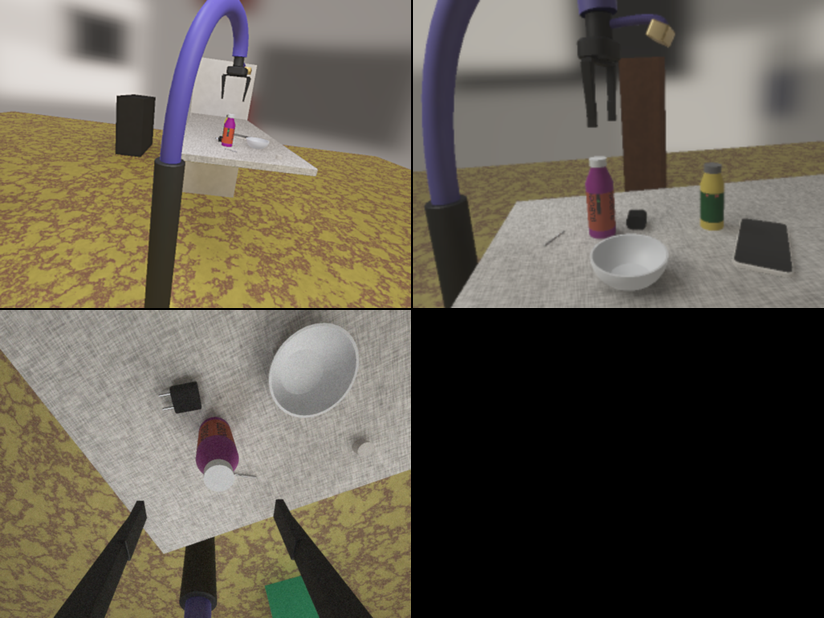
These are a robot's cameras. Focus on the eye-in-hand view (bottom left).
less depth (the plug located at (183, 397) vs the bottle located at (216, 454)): the bottle
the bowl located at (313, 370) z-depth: 290 mm
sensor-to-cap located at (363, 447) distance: 327 mm
